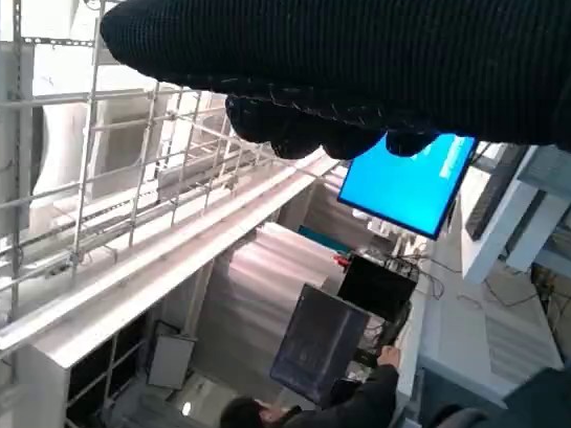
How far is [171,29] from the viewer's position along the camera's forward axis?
0.247 feet

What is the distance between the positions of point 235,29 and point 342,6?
1.9cm

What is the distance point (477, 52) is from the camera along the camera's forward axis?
56mm

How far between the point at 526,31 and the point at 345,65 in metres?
0.025

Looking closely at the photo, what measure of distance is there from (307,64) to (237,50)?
0.52 inches

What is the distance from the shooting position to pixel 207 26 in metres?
0.072

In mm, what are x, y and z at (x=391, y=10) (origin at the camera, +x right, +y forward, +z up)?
(15, 59, 29)

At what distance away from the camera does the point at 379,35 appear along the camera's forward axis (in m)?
0.060

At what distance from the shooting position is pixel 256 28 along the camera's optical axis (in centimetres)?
6.8

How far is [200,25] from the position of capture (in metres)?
0.072

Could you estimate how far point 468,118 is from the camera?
0.197ft

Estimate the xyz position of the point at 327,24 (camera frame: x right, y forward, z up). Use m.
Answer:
(0.006, 0.063, 0.029)

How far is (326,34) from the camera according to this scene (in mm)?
63
